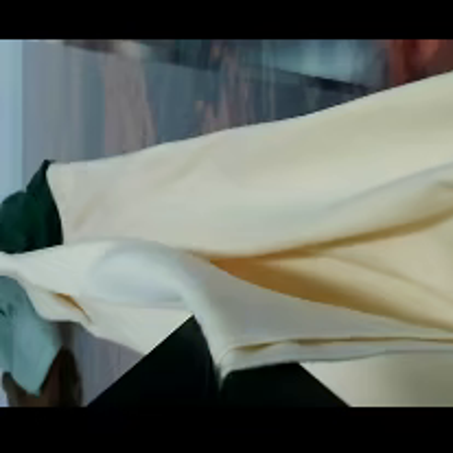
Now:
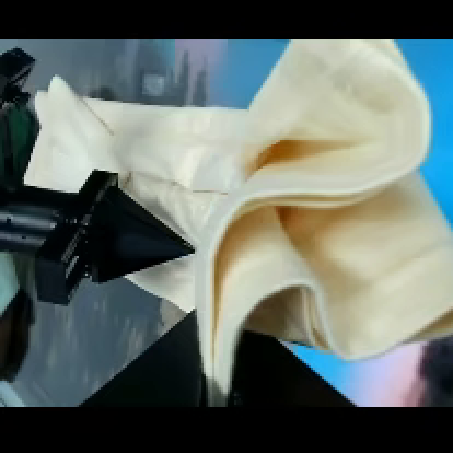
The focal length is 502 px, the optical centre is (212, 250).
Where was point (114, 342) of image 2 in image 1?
hidden
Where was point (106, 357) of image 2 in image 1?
hidden
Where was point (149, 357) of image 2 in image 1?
on the gripper
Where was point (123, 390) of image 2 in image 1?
on the gripper
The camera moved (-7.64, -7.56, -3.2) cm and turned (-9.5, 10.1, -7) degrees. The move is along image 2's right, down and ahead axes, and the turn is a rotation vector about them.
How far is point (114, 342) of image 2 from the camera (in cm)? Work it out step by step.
In image 1: hidden, so can't triangulate
Depth by eye ≈ 54.7 cm
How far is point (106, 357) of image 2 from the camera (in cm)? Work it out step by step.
In image 1: hidden, so can't triangulate
Depth by eye ≈ 56.4 cm
